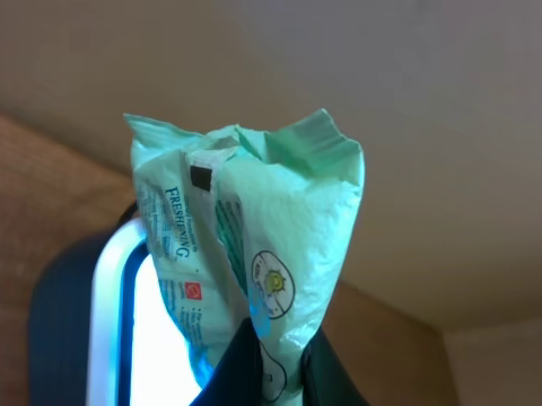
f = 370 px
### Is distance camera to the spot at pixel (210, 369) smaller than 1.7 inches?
Nope

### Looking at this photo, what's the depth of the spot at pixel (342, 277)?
18.3 inches

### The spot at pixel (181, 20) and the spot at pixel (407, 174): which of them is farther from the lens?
The spot at pixel (407, 174)

